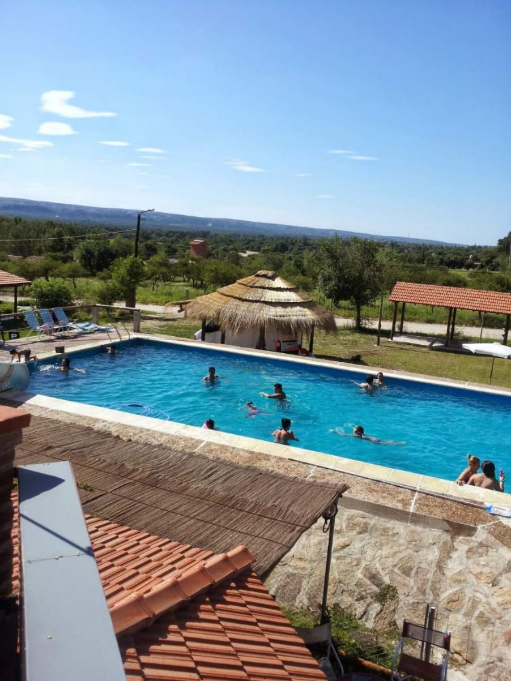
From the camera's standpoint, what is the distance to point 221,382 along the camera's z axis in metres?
15.2

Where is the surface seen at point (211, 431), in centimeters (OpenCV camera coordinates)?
(-76, 159, 942)

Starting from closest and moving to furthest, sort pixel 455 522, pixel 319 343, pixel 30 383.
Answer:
pixel 455 522 < pixel 30 383 < pixel 319 343

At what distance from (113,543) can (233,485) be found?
1.62m

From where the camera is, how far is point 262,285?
63.9 ft

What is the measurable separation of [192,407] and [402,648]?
926 cm

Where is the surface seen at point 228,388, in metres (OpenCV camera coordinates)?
(-0.74, 1.31, 14.85)

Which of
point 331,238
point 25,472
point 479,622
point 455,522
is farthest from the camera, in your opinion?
point 331,238

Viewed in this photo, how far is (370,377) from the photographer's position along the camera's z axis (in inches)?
569

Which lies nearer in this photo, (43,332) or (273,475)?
(273,475)

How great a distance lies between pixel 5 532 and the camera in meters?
2.89

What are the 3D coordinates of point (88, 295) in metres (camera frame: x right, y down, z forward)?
(-9.40, -2.55, 30.45)

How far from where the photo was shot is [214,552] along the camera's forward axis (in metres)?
4.05

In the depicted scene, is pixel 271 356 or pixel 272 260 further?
pixel 272 260

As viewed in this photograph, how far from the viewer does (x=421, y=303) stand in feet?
75.2

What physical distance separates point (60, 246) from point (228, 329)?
59.1 metres

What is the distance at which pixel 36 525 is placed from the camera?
2.51 metres

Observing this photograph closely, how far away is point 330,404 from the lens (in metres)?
14.3

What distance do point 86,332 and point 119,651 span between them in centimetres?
1763

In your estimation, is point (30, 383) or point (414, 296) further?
point (414, 296)

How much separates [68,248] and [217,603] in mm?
74328

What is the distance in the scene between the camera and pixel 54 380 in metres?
14.2

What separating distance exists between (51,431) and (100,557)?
298 centimetres
